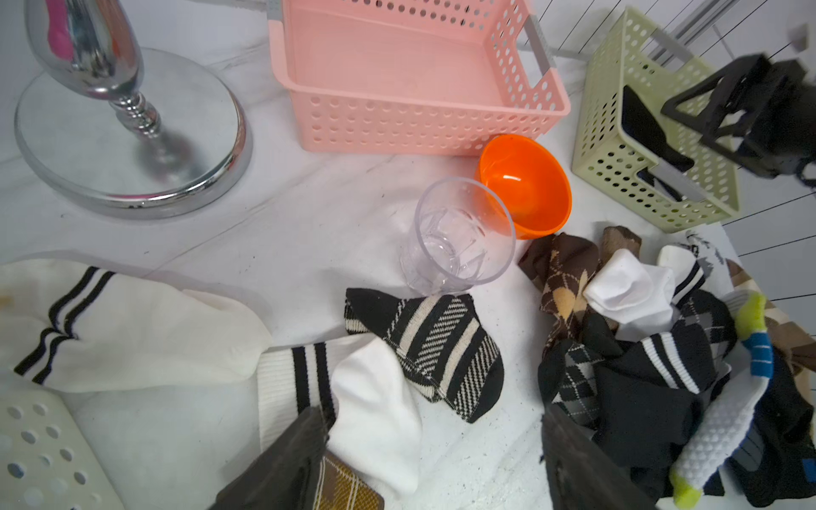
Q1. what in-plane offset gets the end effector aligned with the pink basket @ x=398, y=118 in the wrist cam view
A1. Correction is 21 millimeters to the left and 74 millimeters up.

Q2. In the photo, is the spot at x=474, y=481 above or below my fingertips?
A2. The spot at x=474, y=481 appears below the fingertips in the photo.

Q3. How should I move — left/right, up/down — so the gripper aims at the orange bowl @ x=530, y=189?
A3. 128 millimeters to the right and 1 millimeter up to line up with the orange bowl @ x=530, y=189.

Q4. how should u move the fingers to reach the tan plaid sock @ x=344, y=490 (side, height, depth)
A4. 50 millimeters to the left, 120 millimeters down and 38 millimeters forward to get there.

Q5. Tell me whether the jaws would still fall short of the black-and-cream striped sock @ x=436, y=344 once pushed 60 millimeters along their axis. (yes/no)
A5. Yes

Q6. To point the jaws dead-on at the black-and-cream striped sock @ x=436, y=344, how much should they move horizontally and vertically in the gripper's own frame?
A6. In the end effector's frame, pointing the fingers straight at the black-and-cream striped sock @ x=436, y=344 calls for a shift of 13 millimeters to the right and 85 millimeters down.

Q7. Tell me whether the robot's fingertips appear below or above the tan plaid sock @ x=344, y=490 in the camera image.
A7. In the camera image, the robot's fingertips are above the tan plaid sock @ x=344, y=490.

